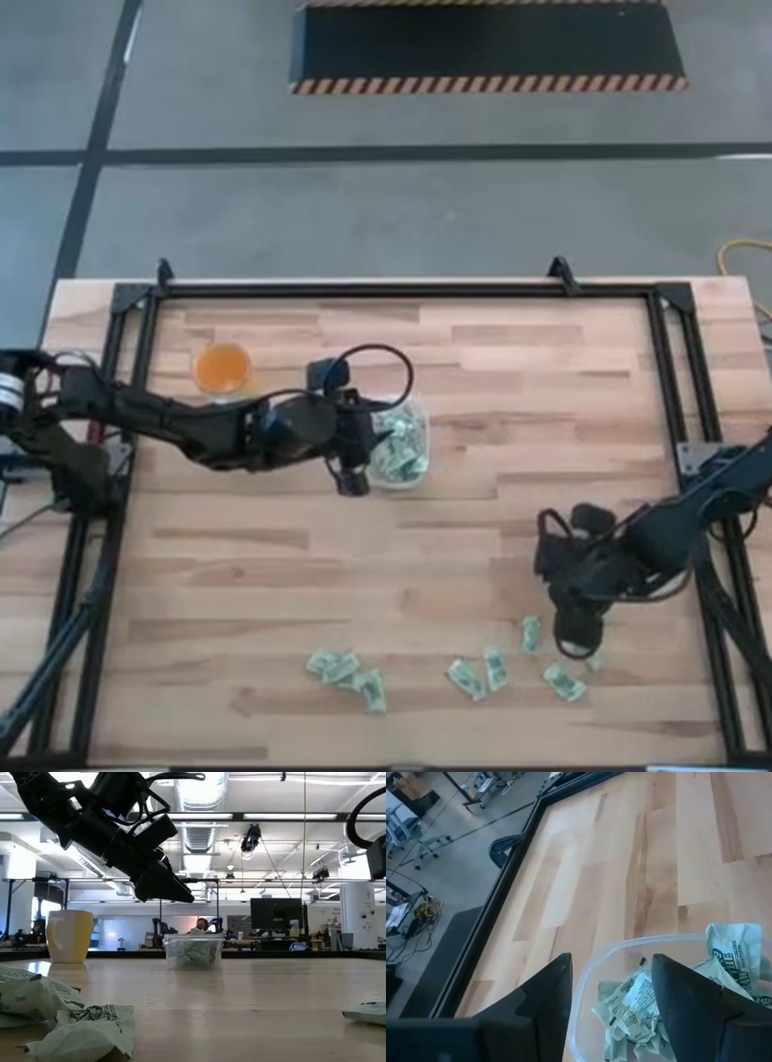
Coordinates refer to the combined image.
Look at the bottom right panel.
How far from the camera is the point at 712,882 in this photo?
0.241m

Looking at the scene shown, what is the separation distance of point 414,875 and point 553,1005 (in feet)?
14.167

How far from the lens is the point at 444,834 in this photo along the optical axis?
159.05 inches

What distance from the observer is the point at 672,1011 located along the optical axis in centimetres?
8.4

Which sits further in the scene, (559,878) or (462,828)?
(462,828)

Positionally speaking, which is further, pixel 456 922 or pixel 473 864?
pixel 473 864

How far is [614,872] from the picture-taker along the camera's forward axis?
1.054 ft

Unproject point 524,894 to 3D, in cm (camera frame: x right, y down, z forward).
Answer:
(-8.2, -3.5, 40.0)

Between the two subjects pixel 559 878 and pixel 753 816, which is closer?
pixel 753 816

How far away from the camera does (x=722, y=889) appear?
23.2 cm

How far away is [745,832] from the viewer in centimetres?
25.3

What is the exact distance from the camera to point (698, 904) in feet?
0.771

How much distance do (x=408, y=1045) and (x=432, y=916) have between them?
3.040 m

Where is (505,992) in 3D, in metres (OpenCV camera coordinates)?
(-0.084, 0.087, 0.302)

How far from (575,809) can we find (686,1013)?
455mm

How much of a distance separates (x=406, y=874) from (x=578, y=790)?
406.4 cm

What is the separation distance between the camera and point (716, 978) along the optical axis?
0.501 ft
